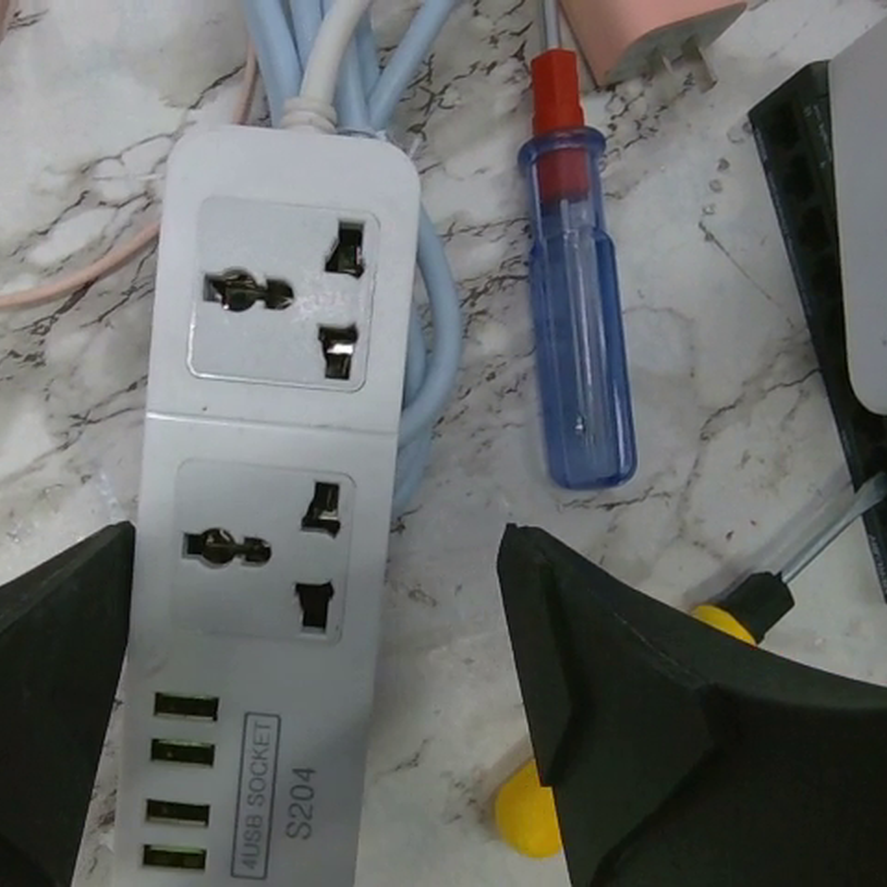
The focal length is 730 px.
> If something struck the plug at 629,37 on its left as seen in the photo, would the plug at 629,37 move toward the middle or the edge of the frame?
The edge
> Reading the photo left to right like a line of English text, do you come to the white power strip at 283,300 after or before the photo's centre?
Before
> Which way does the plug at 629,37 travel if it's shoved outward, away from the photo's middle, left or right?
Right
